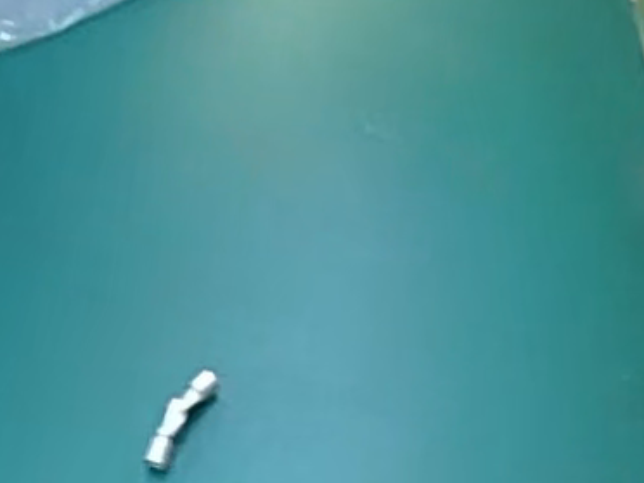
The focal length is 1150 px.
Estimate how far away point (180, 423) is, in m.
0.380
